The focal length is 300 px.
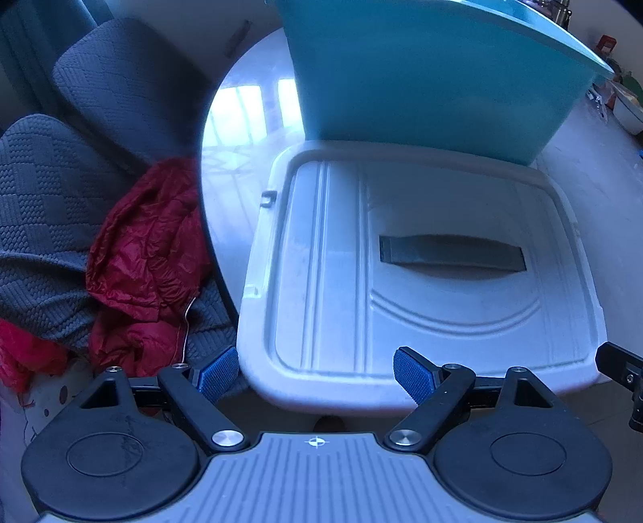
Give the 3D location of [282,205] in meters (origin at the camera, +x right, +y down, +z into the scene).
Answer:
(-0.025, -0.060, 0.241)

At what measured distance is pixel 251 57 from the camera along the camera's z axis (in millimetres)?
415

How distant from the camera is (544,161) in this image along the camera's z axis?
28.4 cm

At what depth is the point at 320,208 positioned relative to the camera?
0.795ft

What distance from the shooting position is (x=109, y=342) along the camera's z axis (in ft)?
1.595

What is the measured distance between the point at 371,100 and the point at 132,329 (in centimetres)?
52.2

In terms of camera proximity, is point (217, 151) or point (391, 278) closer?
point (391, 278)

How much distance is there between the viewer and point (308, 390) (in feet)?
0.585

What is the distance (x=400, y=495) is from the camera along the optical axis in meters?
0.043

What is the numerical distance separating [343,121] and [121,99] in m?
0.601

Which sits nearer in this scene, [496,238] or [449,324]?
[449,324]

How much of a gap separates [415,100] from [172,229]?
1.691 feet

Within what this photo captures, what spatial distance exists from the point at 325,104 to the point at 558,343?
0.941ft

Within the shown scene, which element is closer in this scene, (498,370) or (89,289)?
(498,370)

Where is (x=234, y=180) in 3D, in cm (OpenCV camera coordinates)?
(-7.8, -9.9, 28.4)

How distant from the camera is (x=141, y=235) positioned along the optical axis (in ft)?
1.750

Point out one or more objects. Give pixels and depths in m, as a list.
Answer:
- dark grey handle (452, 253): 0.218 m
- white lid (434, 322): 0.199 m
- red jacket (148, 257): 0.526 m

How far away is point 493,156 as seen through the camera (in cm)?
25.7
